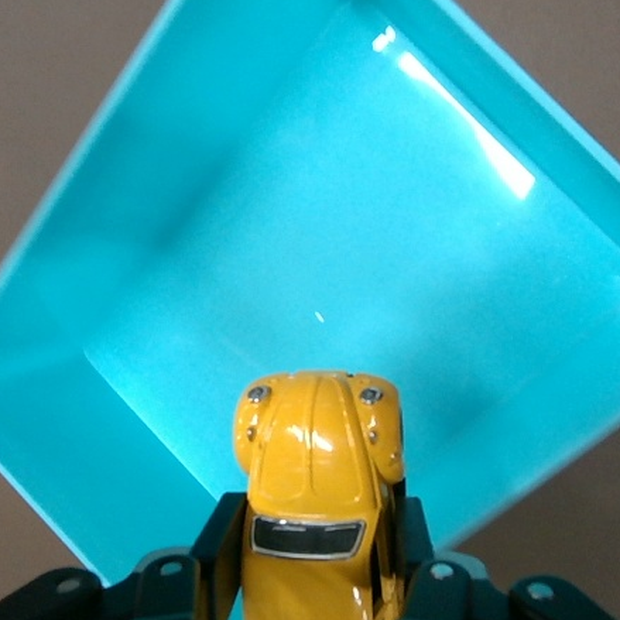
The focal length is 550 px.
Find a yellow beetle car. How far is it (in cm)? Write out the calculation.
Location: (317, 434)
Endpoints: (245, 521), (393, 521)
Apparent size = 393 - 245 = 148 px
Actual size: about 4.0 cm
Distance from the camera = focal length * actual size / apparent size = 550 * 4.0 / 148 = 14.9 cm
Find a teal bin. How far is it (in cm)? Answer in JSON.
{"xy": [314, 180], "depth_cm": 32.1}
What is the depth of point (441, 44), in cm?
26.3
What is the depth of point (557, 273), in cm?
29.5
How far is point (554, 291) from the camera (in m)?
0.297
